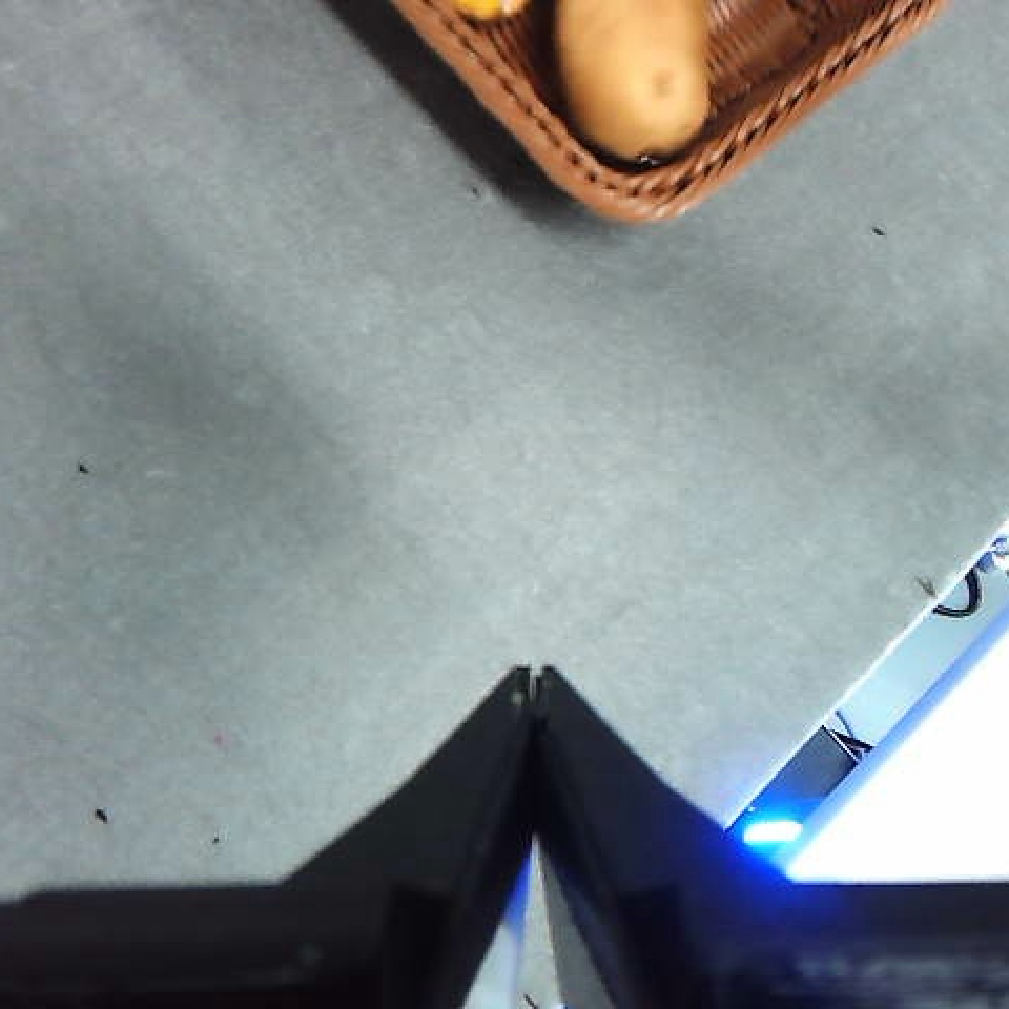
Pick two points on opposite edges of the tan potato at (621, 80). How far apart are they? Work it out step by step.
Actual size ≈ 6.0 cm
Edge pixels: (558, 80), (709, 80)
Apparent size = 709 − 558 = 151 px
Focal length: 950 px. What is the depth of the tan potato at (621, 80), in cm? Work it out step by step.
Distance = focal length × actual size / apparent size = 950 × 6.0 / 151 = 37.7 cm
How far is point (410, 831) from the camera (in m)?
0.086
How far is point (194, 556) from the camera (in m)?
0.348
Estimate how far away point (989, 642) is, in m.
0.386
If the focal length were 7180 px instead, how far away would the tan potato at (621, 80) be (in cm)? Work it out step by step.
Distance = focal length × actual size / apparent size = 7180 × 6.0 / 151 = 285.3 cm
